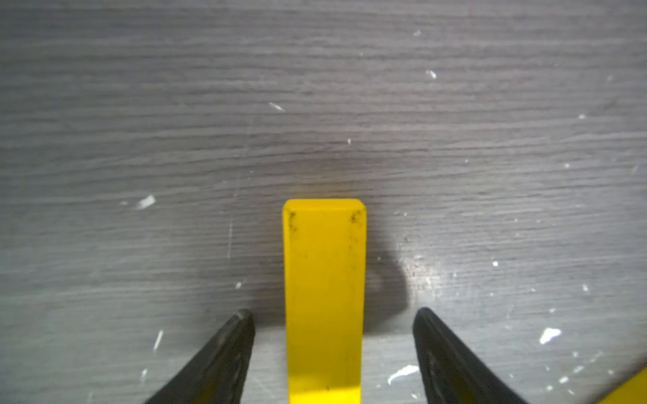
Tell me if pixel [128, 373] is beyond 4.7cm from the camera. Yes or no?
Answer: Yes
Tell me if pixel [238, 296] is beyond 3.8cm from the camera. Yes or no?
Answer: Yes
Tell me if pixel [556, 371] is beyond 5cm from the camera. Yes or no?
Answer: Yes
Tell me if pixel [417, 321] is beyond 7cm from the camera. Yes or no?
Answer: Yes
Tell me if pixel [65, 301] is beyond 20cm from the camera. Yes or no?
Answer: No
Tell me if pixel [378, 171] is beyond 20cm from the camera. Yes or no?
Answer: No
